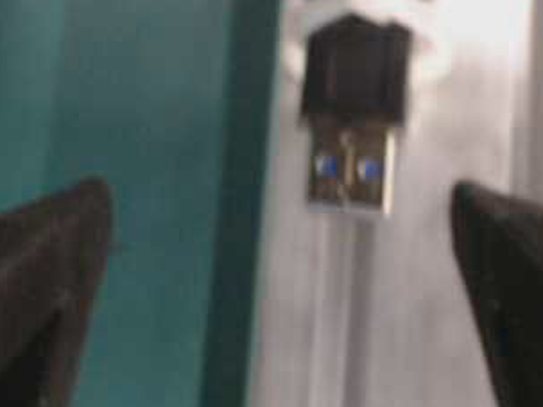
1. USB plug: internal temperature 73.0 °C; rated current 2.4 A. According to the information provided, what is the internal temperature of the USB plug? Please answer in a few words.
73.0 °C
2. The spot at pixel (377,149) or the spot at pixel (178,309): which one is farther away from the camera?
spot at pixel (178,309)
3. what depth is the spot seen at (393,406) at
Use mm. Number only.
191
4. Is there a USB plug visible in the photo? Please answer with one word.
Yes
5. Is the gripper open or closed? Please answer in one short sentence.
The gripper is open.
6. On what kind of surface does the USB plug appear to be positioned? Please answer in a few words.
On the silver-grey surface
